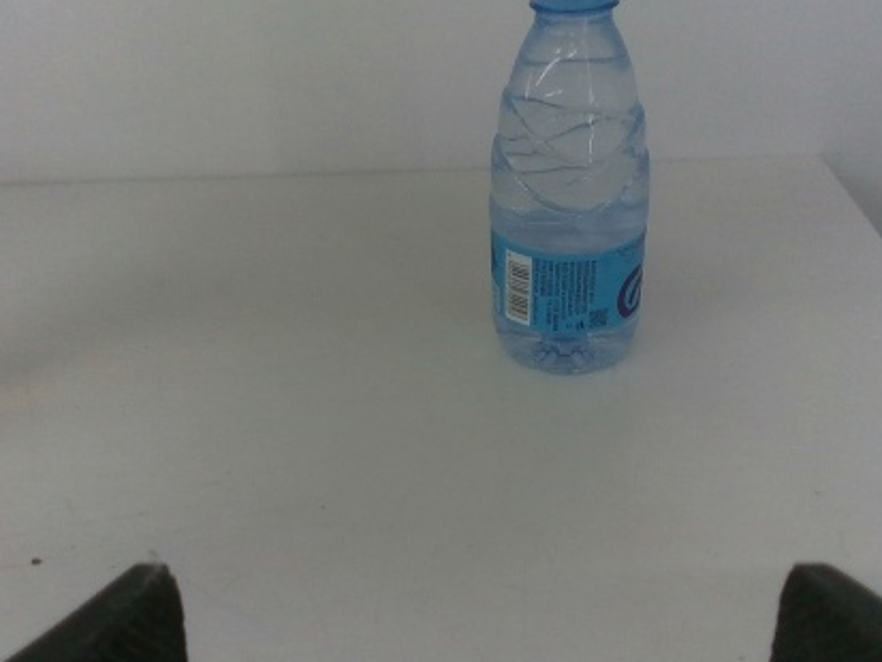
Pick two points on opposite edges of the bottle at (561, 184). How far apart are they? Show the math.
Real size ≈ 6.1 cm
Opposite edges: (492, 184), (648, 184)
Size in pixels = 648 - 492 = 156 px
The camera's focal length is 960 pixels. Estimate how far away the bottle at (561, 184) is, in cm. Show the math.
Distance from the camera = focal length × real size / size in pixels = 960 × 6.1 / 156 = 37.5 cm
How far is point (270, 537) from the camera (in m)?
0.35
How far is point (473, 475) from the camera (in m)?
0.38
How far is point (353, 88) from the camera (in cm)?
59.6
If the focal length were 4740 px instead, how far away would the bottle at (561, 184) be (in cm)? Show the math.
Distance from the camera = focal length × real size / size in pixels = 4740 × 6.1 / 156 = 185.3 cm
